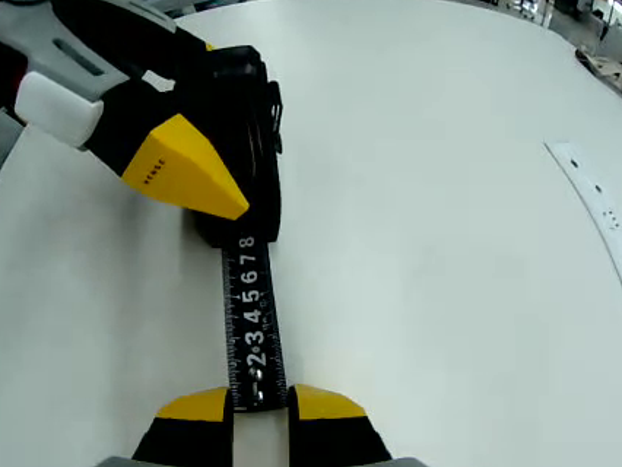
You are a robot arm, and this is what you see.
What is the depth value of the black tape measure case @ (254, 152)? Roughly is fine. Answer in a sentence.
The black tape measure case @ (254, 152) is at a depth of 12 centimeters.

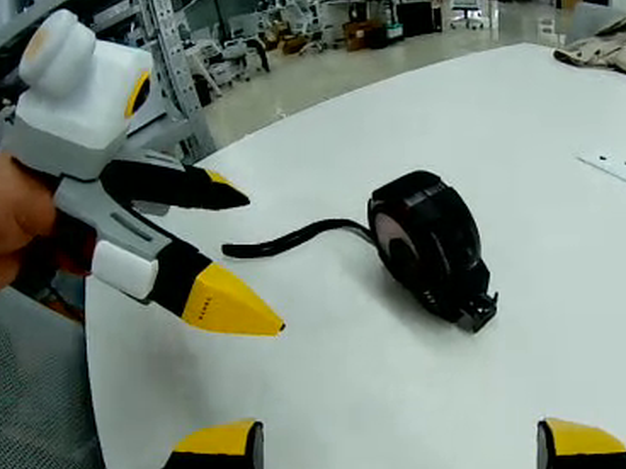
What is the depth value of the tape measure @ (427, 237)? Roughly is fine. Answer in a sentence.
The tape measure @ (427, 237) is at a depth of 21 centimeters.

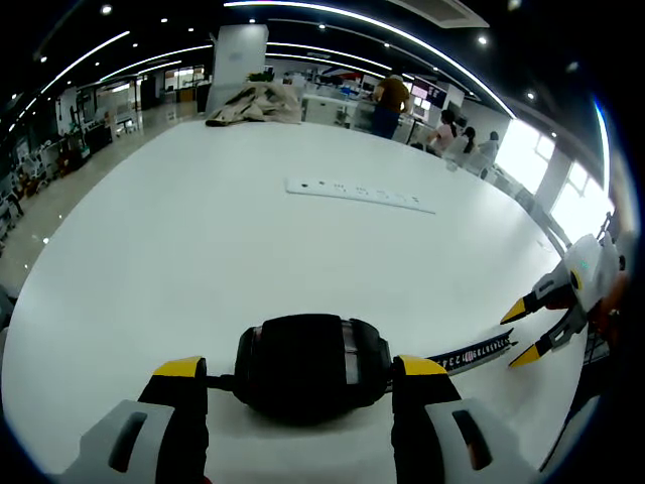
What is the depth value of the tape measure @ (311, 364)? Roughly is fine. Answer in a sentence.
The tape measure @ (311, 364) is at a depth of 7 centimeters.

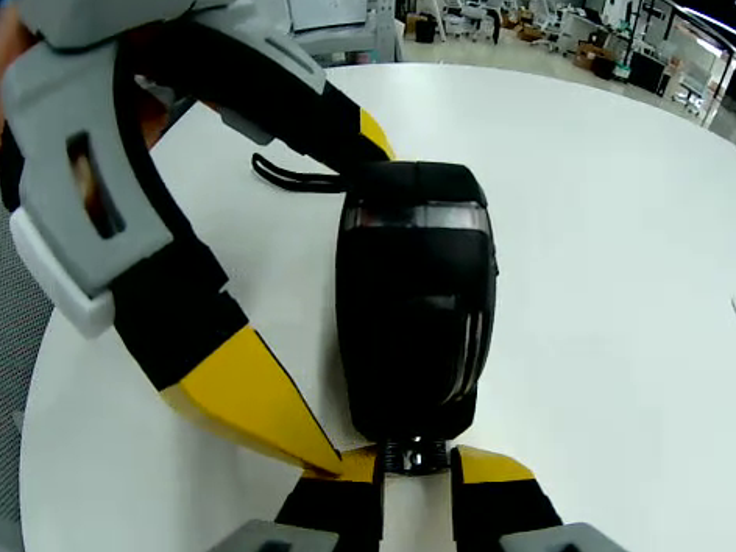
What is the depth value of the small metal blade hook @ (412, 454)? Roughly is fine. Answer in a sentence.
The small metal blade hook @ (412, 454) is at a depth of 10 centimeters.

